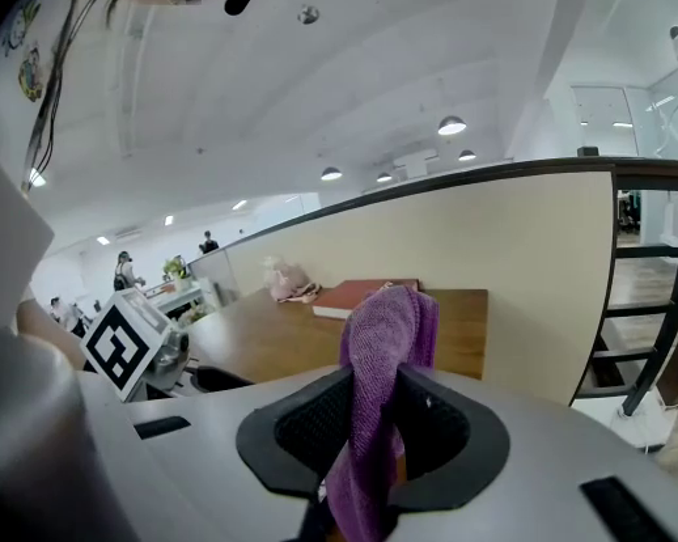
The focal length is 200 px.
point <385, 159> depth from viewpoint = 18 ft
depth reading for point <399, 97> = 10 ft
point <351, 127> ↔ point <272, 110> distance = 6 ft
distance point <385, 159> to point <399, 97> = 8 ft
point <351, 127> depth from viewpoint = 13 ft
